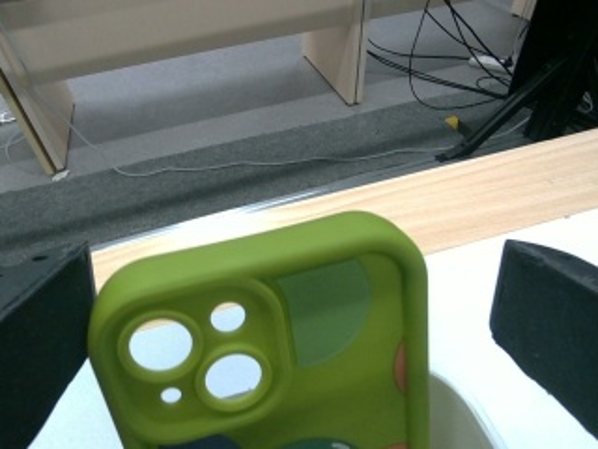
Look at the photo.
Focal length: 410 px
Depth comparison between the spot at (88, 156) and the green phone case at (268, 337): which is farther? The spot at (88, 156)
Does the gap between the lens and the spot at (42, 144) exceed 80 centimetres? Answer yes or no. Yes
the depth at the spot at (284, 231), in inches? 3.5 inches
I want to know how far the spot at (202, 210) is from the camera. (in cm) 128.3 centimetres
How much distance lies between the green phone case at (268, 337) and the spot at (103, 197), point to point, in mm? 1410 millimetres
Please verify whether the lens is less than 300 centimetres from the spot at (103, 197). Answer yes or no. Yes
